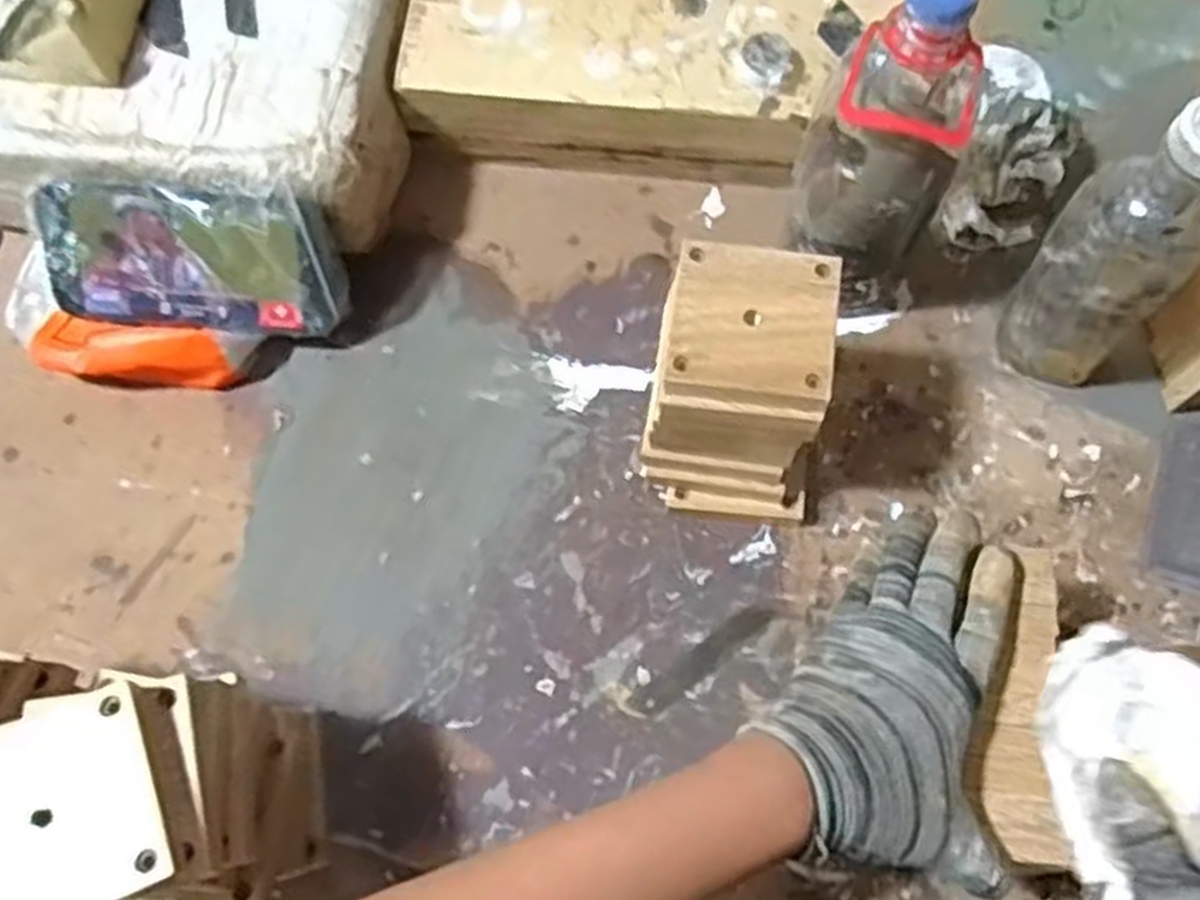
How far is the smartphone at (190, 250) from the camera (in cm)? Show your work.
Edge pixels: (41, 246), (346, 271)
Actual size parallel to the image plane ≈ 18.2 cm
Apparent size = √((346 − 41)² + (271 − 246)²) = 306 px
Focal length ≈ 980 px
Depth = focal length × actual size ÷ apparent size = 980 × 18.2 ÷ 306 = 58.3 cm
